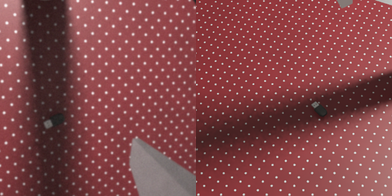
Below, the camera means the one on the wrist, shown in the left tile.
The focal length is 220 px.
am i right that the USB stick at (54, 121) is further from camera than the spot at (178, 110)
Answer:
No
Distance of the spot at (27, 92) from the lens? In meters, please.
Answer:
0.353 meters
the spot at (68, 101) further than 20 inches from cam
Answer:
No
